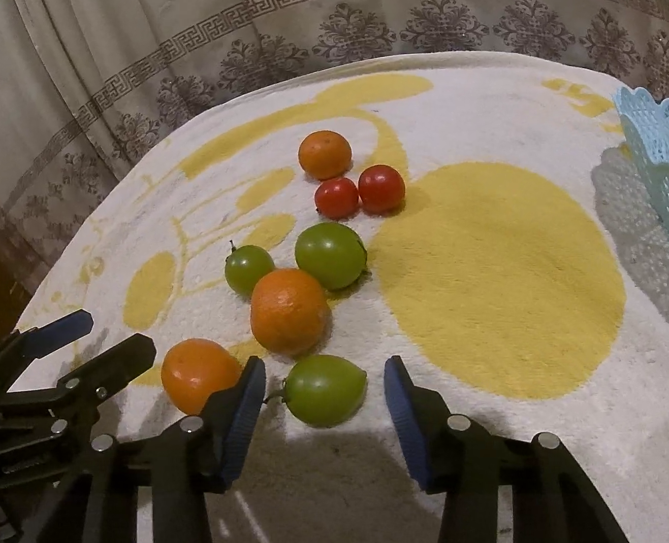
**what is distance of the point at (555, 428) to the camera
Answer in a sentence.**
The point at (555, 428) is at a depth of 3.4 in.

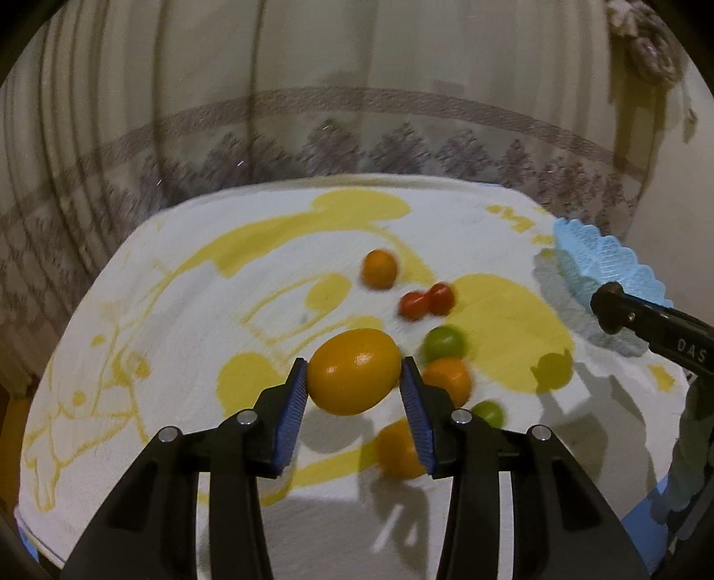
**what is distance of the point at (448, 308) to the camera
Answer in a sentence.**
The point at (448, 308) is at a depth of 9.7 in.

